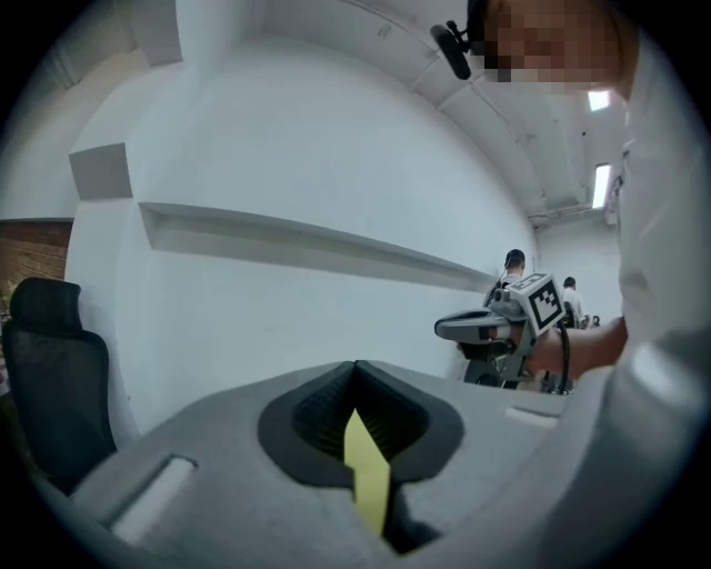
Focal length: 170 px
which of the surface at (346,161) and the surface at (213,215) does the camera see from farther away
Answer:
surface at (346,161)
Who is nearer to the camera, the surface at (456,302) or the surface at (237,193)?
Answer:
surface at (237,193)
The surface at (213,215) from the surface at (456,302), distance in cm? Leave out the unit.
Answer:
160.0
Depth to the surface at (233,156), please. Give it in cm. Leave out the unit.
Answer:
47.2
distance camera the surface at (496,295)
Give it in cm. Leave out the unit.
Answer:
23.9
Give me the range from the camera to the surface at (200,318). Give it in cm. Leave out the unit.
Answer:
55.0
